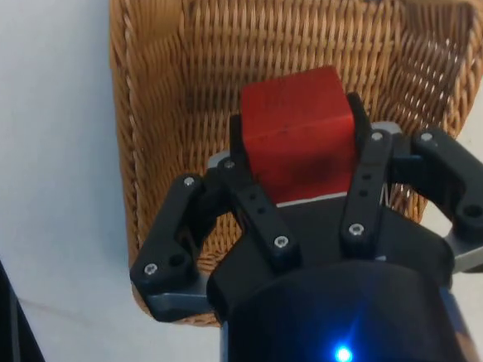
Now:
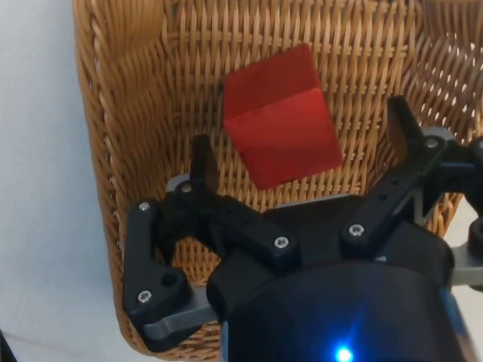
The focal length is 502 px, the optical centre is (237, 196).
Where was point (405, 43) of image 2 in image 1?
[391, 39]
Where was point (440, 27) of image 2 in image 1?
[420, 26]
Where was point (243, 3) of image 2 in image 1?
[250, 3]
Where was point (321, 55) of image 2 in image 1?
[318, 49]
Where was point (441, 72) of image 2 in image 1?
[422, 64]
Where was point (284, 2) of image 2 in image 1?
[286, 3]
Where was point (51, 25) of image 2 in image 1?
[82, 18]
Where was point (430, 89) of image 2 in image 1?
[412, 79]
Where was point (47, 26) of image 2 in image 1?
[79, 19]
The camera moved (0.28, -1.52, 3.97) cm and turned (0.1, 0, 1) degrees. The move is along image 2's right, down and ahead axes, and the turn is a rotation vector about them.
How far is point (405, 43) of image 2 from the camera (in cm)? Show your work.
In image 1: (391, 39)
Lens distortion: small
Without the rotation = (391, 39) rotated by (-0.1, 0, -1) degrees = (388, 37)
Shift in x = 388 - 405 = -17 px
Pixels from centre = 388 - 237 = 151 px
Depth = (focal length · move right - pixels from centre · move ahead) / shift = (502 · 0.28 - 151 · 3.97) / (-17) = (140.56 - 599.47) / (-17) = -458.91 / (-17) = 27.0 cm
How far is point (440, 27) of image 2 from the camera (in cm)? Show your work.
In image 1: (420, 26)
Lens distortion: small
Without the rotation = (420, 26) rotated by (-0.1, 0, -1) degrees = (417, 24)
Shift in x = 417 - 440 = -23 px
Pixels from centre = 417 - 237 = 180 px
Depth = (focal length · move right - pixels from centre · move ahead) / shift = (502 · 0.28 - 180 · 3.97) / (-23) = (140.56 - 714.6) / (-23) = -574.04 / (-23) = 25.0 cm
